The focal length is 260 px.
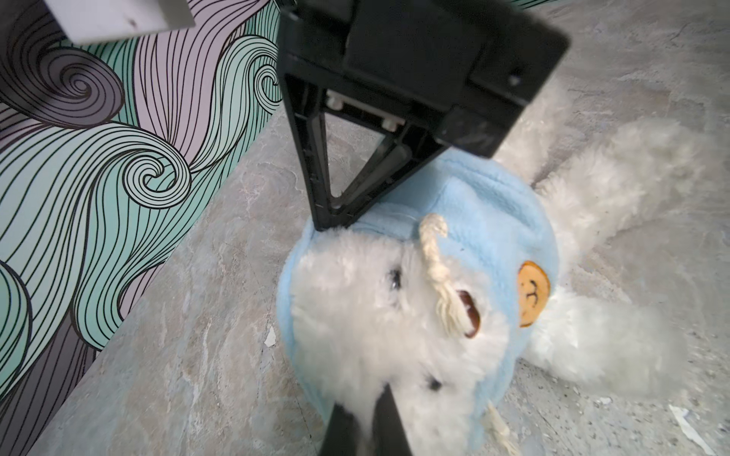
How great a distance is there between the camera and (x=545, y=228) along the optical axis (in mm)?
141

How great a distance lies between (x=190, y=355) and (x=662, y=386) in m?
0.428

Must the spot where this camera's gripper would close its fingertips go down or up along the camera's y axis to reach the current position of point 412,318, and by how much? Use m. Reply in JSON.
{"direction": "up", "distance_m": 0.024}

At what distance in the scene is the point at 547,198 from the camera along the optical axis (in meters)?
0.200

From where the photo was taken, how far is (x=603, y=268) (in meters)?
0.195

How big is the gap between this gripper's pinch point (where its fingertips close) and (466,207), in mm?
86

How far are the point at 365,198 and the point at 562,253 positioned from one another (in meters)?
0.162

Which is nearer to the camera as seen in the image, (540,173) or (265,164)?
(540,173)

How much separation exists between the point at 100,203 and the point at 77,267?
99mm

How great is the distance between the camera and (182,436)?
0.887 ft

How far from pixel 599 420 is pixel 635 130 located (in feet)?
0.643

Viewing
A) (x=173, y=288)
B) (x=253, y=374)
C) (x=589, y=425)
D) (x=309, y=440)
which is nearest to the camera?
(x=589, y=425)

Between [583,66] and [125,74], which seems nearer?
[583,66]

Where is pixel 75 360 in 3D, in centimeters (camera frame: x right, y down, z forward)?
(-45.8, 18.8, 41.1)

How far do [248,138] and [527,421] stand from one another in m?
0.661

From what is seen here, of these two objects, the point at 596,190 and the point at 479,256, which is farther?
the point at 596,190

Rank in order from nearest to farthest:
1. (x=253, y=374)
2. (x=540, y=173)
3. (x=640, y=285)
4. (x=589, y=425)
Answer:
(x=589, y=425) < (x=640, y=285) < (x=540, y=173) < (x=253, y=374)

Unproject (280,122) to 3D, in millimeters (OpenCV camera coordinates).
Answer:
(-173, -229, 558)

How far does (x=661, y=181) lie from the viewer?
0.606 ft

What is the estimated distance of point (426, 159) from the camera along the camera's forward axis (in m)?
0.101

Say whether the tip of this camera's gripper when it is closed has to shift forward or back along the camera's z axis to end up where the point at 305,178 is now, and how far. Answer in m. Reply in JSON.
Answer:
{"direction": "forward", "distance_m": 0.023}

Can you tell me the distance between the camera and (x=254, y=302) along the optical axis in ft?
1.063

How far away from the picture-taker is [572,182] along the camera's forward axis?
200 millimetres

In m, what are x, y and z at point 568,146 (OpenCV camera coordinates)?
(0.211, -0.083, 0.257)

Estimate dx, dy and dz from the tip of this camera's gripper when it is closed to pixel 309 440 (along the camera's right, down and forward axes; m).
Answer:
(-0.042, 0.113, 0.124)

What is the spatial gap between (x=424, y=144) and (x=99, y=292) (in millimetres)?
580

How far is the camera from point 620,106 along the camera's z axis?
257 millimetres
